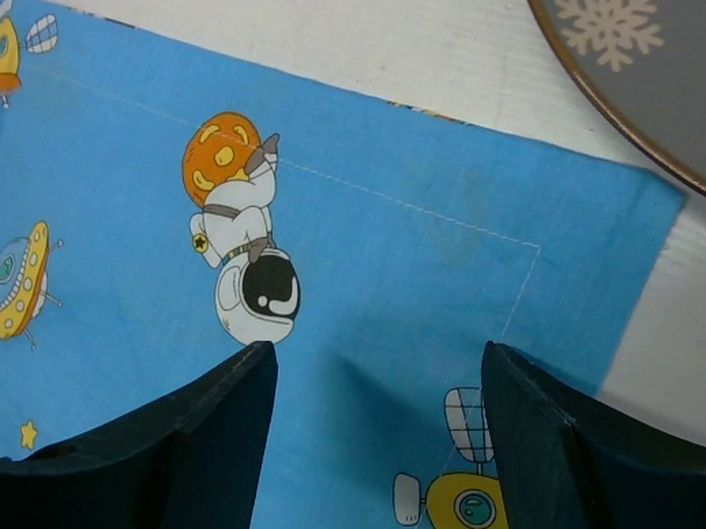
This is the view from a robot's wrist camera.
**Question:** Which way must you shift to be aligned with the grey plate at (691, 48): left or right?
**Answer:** Right.

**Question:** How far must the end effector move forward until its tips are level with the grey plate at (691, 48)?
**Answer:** Approximately 3.9 cm.

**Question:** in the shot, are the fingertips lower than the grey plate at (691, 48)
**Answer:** Yes.

